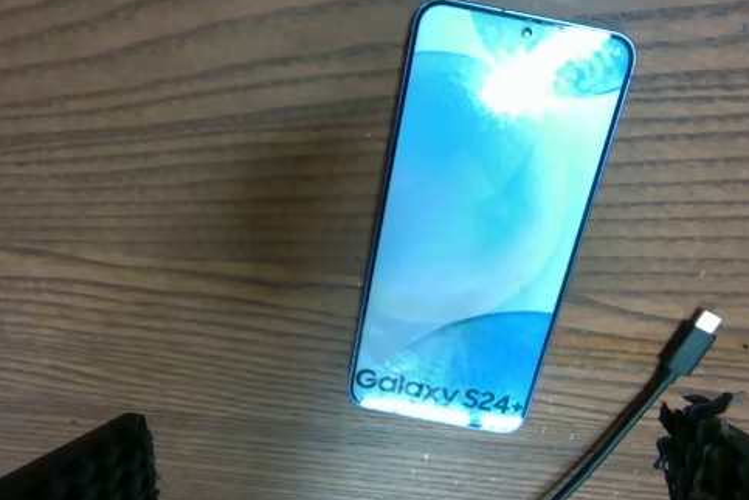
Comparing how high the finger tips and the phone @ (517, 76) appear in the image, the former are lower.
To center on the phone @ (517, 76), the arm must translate right.
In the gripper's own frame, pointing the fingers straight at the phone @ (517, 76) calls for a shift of 4.1cm to the right and 5.4cm up.
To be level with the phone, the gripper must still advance 11.0cm.
